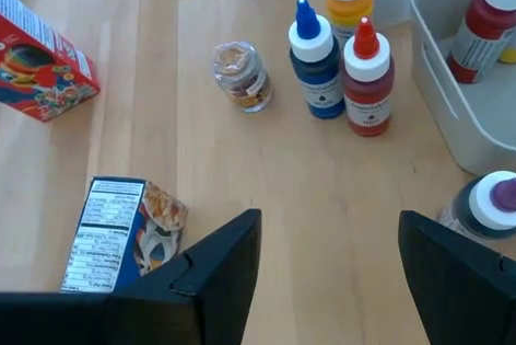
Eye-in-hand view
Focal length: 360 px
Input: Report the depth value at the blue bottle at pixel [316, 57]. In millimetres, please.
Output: 227 millimetres
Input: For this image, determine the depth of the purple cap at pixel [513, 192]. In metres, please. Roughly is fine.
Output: 0.16 metres
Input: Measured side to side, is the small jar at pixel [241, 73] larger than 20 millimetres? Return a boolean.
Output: true
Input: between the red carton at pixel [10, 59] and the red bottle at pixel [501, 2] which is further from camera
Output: the red carton
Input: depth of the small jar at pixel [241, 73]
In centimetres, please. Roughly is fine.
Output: 28 centimetres
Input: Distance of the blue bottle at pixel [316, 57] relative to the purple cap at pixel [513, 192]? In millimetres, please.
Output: 136 millimetres
